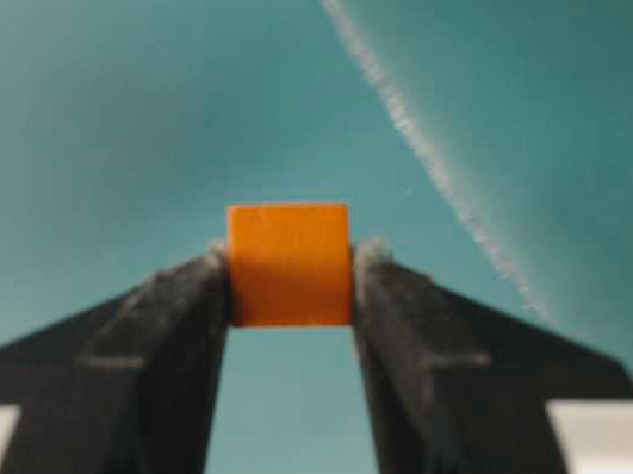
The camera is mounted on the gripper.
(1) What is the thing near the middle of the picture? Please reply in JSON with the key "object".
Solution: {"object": "orange block"}
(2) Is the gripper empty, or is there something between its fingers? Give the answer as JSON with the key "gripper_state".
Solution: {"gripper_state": "something between its fingers"}
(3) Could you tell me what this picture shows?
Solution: A robot gripper's two dark fingers are on either side of an orange block, above a blue-green surface with a pale line running across it.
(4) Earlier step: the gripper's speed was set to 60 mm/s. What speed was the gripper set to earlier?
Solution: 60 mm/s
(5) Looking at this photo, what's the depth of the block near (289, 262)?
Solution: Around 15.2cm.
